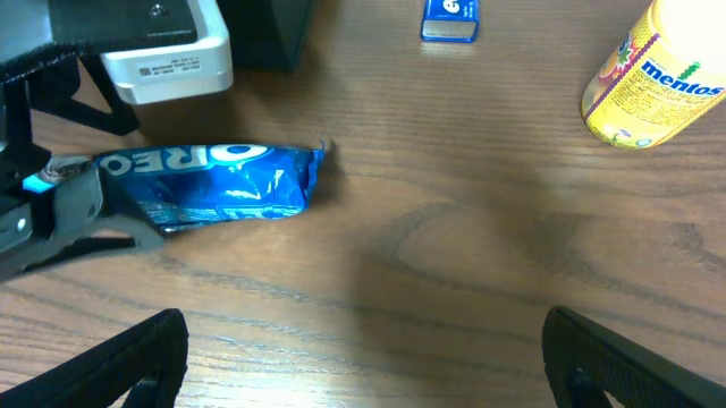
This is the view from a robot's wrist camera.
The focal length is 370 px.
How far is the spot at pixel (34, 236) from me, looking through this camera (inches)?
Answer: about 4.8 in
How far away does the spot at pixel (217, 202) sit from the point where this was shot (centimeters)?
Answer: about 18.5 cm
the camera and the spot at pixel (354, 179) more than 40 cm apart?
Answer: nope
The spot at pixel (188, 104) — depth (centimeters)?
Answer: about 25.6 cm
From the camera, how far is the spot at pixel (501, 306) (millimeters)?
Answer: about 195 mm
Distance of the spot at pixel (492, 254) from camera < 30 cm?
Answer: yep
